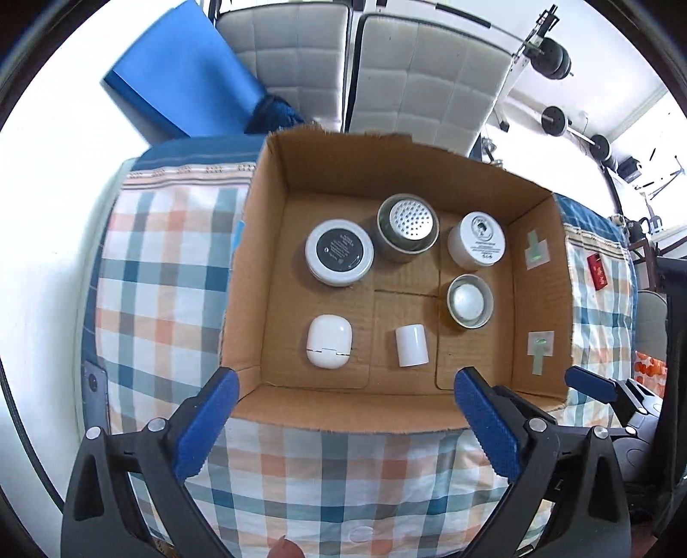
- sensor-to-pixel (558, 374) distance (centimeters): 21.0
- line length the white cylinder at (411, 346) to the metal lid at (469, 301) (centimeters): 8.8
- depth to the white rounded case at (329, 346) (centimeters): 26.0
- measured depth of the perforated metal tin at (407, 227) (centimeters): 25.9
- the white cylinder at (411, 346) depth value (centimeters): 26.6
- the white cream jar at (478, 239) depth (centimeters): 27.9
- the metal lid at (469, 301) depth from viewpoint (centimeters): 28.1
